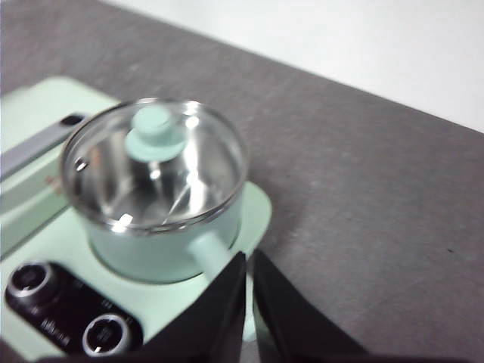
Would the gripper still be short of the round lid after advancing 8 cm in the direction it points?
yep
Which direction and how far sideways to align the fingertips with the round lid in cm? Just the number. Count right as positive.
-10.5
